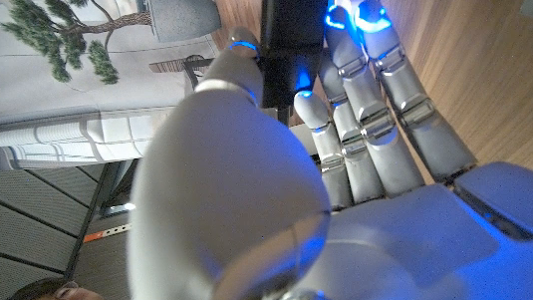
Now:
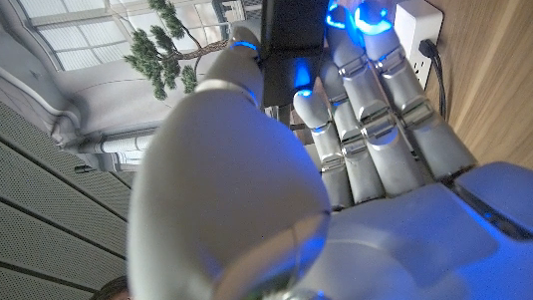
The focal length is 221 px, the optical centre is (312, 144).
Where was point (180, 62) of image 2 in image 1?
[86, 36]
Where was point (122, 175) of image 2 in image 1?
[42, 174]
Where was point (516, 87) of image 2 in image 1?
[437, 75]
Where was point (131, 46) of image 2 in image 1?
[9, 11]
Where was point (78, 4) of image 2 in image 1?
out of view
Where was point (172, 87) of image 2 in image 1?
[77, 66]
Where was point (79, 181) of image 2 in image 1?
out of view
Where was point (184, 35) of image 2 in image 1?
[87, 2]
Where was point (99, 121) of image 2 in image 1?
out of view
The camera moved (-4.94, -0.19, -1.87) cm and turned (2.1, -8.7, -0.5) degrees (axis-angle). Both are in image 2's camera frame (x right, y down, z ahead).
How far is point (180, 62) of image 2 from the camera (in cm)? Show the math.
Match in image 1: (86, 36)
Lens distortion: small, but non-square pixels can throw off triangulation
Depth by eye ≈ 44.7 cm
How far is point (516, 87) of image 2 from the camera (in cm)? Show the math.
Match in image 1: (437, 75)
Lens distortion: small, but non-square pixels can throw off triangulation
Depth by eye ≈ 24.2 cm
